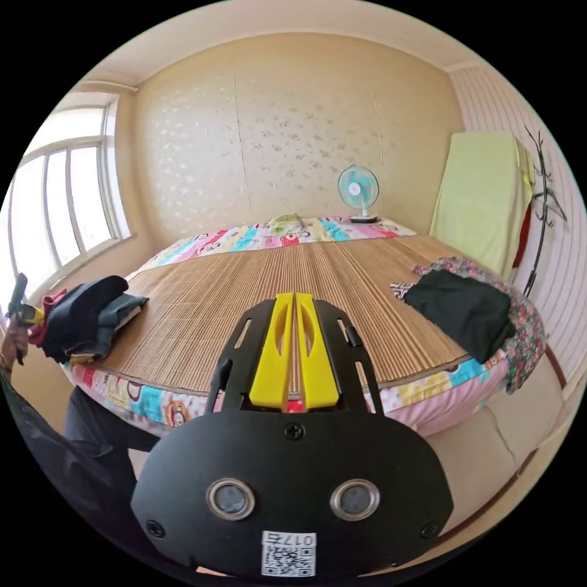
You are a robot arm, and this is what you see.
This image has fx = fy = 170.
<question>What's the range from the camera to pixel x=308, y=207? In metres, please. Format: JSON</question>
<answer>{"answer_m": 1.693}</answer>
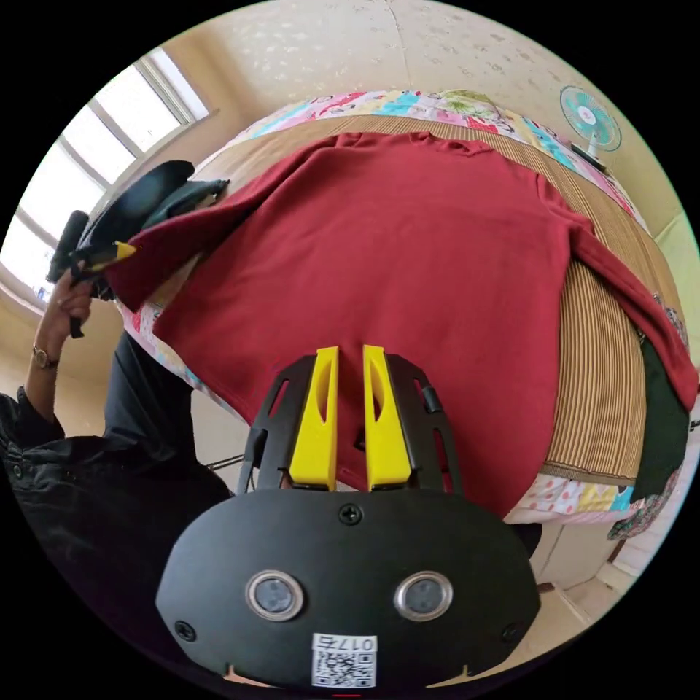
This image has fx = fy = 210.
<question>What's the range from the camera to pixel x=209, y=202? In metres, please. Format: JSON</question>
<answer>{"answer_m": 0.406}</answer>
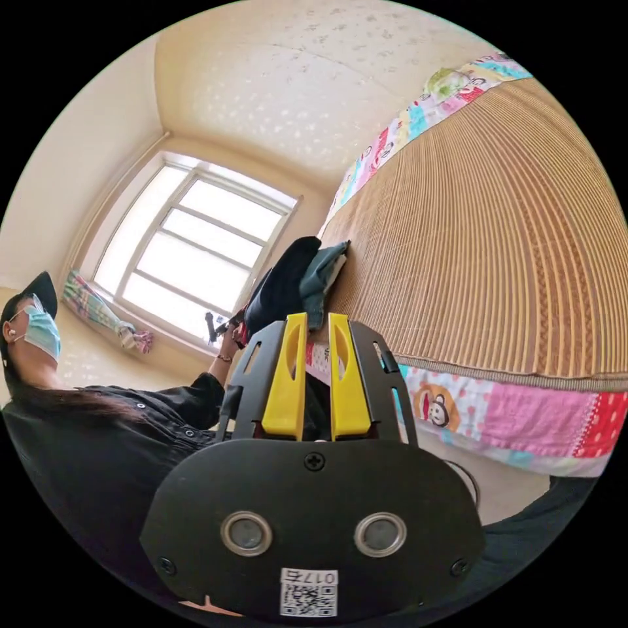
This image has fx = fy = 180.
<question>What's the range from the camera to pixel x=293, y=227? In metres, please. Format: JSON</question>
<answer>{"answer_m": 1.986}</answer>
